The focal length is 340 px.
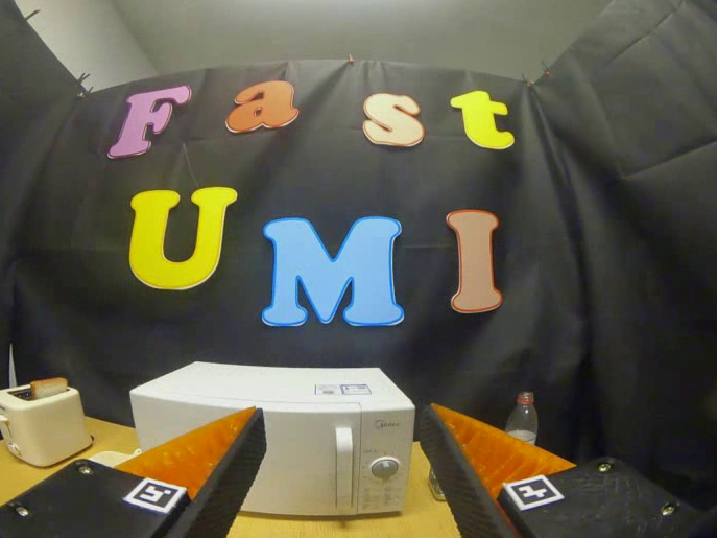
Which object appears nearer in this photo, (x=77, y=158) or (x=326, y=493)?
(x=326, y=493)

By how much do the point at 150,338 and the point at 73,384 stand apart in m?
0.32

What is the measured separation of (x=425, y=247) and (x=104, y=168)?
100.7 centimetres

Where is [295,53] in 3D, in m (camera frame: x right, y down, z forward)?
(-0.376, -1.550, 1.710)

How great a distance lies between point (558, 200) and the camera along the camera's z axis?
84.0 cm

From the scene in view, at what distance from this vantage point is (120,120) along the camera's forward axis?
85.6 centimetres

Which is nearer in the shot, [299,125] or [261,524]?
[261,524]

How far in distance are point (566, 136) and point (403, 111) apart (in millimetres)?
514

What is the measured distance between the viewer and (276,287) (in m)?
0.80

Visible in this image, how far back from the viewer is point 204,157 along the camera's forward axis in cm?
86.5

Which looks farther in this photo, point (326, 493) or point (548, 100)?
point (548, 100)

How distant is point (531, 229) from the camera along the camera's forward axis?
85.0 centimetres

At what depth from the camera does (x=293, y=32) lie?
1597 mm

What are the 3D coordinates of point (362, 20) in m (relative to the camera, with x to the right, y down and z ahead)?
(0.043, -1.700, 1.507)

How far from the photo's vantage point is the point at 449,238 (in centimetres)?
84.6

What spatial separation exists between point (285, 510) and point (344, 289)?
56.7cm

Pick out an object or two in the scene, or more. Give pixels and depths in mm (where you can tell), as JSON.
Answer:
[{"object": "clear plastic bottle", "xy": [523, 418]}, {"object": "vertical handle", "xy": [343, 467], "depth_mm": 372}, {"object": "white microwave", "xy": [281, 435], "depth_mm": 380}, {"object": "cream toaster", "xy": [39, 422]}, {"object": "knob", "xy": [385, 469], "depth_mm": 383}]

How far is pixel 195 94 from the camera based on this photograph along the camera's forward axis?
35.93 inches
